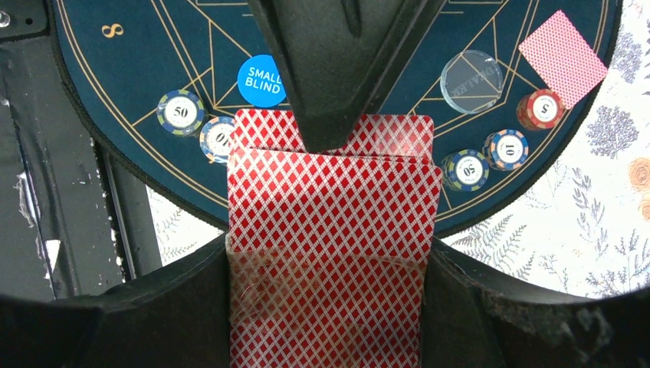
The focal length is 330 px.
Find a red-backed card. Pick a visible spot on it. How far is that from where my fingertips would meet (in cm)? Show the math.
Where the fingertips would meet: at (326, 228), depth ≈ 14.9 cm
Red-backed card: at (556, 50), depth ≈ 34.9 cm
Ahead = object depth − fingertip depth = 34.9 − 14.9 = 20.0 cm
Right of the fingertips ≈ 24.3 cm
Down from the fingertips ≈ -16.5 cm
Total distance = √(ahead² + right² + down²) = √(20.0² + 24.3² + (-16.5)²) = 35.5 cm
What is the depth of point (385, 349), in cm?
11.0
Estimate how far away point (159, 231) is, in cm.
31.6
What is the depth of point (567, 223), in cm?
35.8
